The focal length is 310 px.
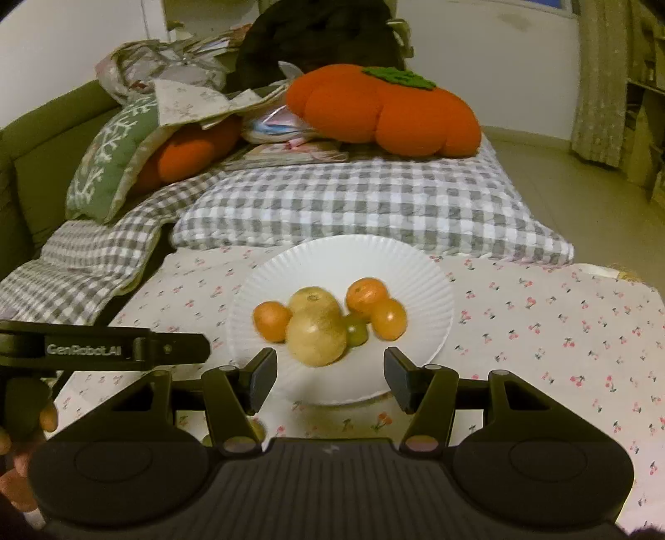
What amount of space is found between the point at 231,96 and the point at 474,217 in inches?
30.95

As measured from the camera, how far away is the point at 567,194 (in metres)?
1.19

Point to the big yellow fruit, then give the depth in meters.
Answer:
(316,332), 0.237 meters

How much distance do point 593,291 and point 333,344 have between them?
32.5 centimetres

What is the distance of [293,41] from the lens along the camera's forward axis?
34.05 inches

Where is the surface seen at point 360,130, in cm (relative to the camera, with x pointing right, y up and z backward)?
(4.5, 22.6, -42.0)

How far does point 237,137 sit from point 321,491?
0.73m

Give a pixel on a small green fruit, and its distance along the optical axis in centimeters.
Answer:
(356,330), 26.5 centimeters

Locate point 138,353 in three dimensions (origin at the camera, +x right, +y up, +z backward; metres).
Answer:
(-0.090, -0.033, -0.122)

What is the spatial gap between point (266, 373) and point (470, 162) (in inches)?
18.84

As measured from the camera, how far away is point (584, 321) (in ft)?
0.83

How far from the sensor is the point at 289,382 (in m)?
0.23

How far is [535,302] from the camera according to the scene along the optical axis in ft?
0.95

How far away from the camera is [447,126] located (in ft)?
1.34

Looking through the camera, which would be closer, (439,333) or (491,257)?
(439,333)

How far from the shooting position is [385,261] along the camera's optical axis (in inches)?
12.92

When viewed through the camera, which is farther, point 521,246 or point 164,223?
point 164,223

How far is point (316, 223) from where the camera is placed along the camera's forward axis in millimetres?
402

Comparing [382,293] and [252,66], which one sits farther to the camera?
[252,66]
